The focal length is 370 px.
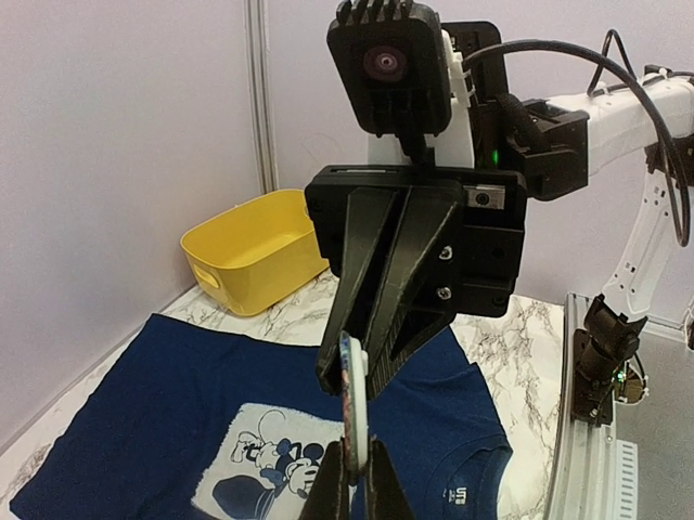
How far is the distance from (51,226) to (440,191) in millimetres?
568

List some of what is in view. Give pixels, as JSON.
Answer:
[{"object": "round white-rimmed brooch", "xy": [349, 416]}]

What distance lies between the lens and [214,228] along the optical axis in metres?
0.707

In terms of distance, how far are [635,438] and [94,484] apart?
29.50 inches

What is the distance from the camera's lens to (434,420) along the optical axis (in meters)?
0.443

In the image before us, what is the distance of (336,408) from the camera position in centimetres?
47.0

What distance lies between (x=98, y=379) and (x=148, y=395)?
0.120 m

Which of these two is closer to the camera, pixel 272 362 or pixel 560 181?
pixel 560 181

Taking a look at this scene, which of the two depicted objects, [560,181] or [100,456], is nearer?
[560,181]

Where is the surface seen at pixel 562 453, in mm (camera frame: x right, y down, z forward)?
(275, 246, 387)

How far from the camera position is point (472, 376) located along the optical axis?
0.493 meters

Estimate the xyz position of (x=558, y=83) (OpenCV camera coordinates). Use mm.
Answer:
(336, -299, 482)

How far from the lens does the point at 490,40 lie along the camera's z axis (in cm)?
18.3

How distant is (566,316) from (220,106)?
0.813 m

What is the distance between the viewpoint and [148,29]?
466 mm

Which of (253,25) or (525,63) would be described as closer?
(525,63)

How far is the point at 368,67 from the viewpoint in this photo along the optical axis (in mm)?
114

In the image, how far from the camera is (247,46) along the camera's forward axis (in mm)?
686
